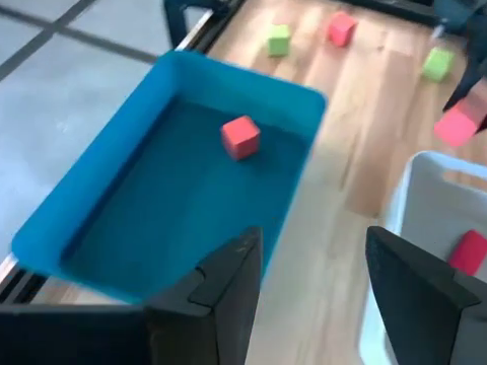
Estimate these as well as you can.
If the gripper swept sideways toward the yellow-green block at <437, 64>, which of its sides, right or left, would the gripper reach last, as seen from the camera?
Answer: right
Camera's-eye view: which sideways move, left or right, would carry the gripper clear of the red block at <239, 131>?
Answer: right
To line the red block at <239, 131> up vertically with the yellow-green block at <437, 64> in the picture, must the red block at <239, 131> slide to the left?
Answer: no
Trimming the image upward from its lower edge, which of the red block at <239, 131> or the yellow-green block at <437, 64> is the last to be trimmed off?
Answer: the yellow-green block
